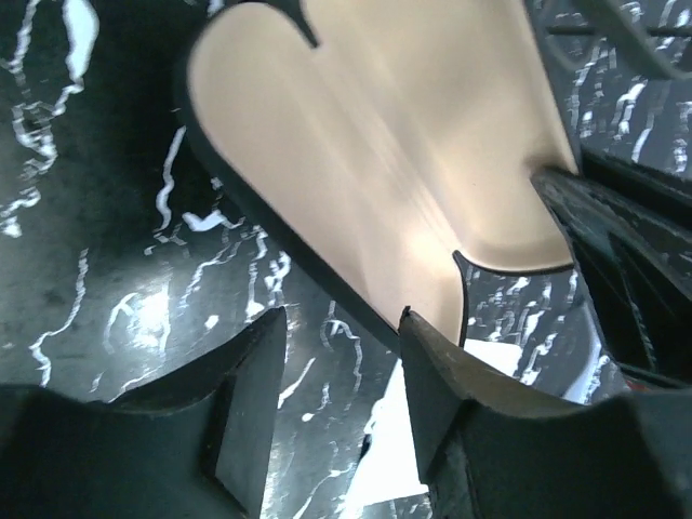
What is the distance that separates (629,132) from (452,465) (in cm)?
37.4

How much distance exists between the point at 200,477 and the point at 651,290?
5.55 inches

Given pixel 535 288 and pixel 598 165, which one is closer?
pixel 598 165

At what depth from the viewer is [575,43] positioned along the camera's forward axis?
0.910 feet

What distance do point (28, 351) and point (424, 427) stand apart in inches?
6.00

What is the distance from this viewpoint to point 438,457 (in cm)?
9.0

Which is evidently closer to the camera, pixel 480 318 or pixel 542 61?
pixel 542 61

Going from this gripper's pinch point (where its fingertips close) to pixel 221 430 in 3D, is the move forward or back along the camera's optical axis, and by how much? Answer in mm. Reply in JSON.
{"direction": "back", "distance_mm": 76}

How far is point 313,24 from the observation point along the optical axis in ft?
0.454

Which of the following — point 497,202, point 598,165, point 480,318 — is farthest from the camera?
point 480,318

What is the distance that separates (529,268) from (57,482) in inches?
7.49

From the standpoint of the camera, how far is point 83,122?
5.83 inches

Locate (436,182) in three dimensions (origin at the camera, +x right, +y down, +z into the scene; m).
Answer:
(0.041, -0.037, 0.193)

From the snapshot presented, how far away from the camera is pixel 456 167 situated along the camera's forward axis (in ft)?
0.606

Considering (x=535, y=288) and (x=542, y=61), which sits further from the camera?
(x=535, y=288)

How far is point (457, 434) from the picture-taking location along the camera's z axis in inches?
2.96

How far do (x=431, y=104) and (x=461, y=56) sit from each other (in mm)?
24

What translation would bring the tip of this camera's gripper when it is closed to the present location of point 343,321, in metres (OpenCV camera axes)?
(-0.001, 0.014, 0.092)

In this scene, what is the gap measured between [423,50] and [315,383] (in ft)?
0.590

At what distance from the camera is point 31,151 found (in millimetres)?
143

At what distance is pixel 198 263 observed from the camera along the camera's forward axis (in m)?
0.186

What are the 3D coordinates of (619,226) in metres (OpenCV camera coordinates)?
(0.086, -0.012, 0.132)

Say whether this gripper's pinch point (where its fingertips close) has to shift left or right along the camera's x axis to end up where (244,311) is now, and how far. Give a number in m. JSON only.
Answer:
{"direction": "left", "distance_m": 0.048}

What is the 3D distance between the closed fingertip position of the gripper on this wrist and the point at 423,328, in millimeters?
36

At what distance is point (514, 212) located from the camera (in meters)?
0.182

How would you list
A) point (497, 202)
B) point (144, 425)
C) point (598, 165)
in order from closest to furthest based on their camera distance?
point (144, 425) < point (598, 165) < point (497, 202)

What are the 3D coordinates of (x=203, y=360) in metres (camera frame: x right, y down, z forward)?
(-0.032, 0.022, 0.095)
